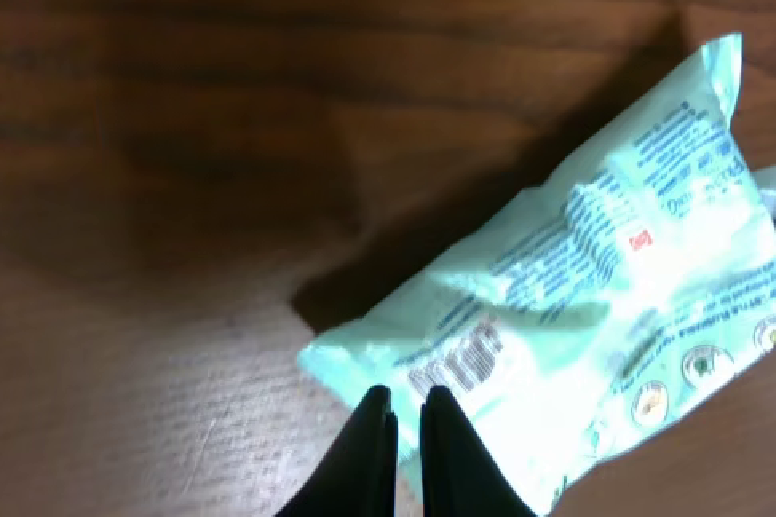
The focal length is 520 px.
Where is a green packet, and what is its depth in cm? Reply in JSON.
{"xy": [588, 315], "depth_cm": 12.6}
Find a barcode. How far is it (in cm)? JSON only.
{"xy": [457, 370], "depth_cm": 12.0}
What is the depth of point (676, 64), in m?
0.147
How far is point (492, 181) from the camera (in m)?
0.138
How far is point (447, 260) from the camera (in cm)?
12.5
